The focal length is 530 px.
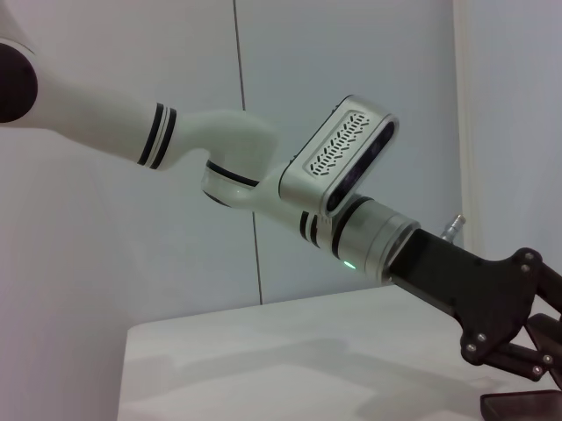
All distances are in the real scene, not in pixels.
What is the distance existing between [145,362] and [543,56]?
65.2cm

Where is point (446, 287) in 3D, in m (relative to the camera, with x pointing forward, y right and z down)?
(0.397, 0.119, 0.056)

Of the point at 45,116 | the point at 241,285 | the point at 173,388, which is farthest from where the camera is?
the point at 241,285

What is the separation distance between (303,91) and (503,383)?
0.486 metres

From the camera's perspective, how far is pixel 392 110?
84.5 centimetres

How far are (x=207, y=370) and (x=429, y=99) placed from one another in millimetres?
551

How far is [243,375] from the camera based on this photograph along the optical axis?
0.565 metres

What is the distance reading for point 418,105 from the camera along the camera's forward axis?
85.8cm

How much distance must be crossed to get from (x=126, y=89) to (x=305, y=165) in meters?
0.423

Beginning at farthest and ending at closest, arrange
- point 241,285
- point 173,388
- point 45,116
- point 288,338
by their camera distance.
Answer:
point 241,285 → point 288,338 → point 173,388 → point 45,116

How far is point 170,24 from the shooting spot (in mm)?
729

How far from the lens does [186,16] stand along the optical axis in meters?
0.732

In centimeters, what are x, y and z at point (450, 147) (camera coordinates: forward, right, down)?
(89.0, 27.2, -10.8)

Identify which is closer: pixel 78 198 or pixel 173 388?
pixel 173 388

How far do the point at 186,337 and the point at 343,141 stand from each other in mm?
413

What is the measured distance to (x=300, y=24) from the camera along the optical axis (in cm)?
77.7

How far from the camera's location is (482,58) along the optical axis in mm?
832

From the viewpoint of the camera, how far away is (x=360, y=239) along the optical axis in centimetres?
43.2

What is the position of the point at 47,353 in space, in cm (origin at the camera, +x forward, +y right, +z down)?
(76.5, -34.0, 20.2)

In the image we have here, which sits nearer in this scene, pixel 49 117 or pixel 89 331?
pixel 49 117

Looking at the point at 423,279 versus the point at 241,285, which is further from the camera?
the point at 241,285

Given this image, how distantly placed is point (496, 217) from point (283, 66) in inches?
16.31

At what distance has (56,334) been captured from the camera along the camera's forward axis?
765mm
